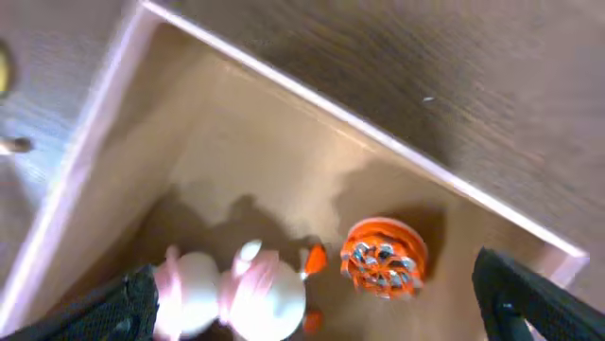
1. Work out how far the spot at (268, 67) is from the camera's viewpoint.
210 mm
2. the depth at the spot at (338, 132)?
213 mm
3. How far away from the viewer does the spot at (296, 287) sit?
198 mm
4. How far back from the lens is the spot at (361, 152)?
214 mm
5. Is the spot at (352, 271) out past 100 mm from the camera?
Yes
